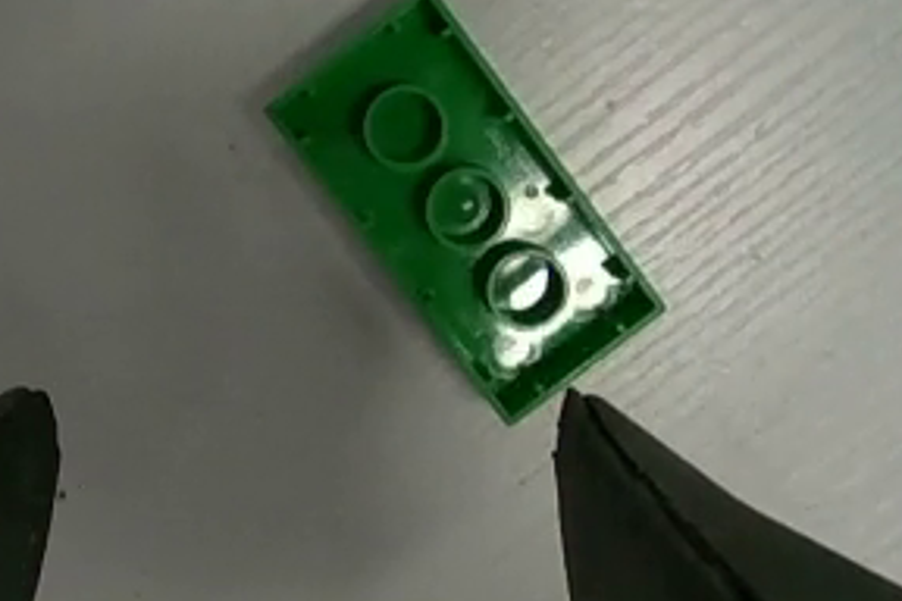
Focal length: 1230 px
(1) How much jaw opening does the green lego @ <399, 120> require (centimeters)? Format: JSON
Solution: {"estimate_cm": 3.2}
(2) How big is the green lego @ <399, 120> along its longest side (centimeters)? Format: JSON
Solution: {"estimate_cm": 6.3}
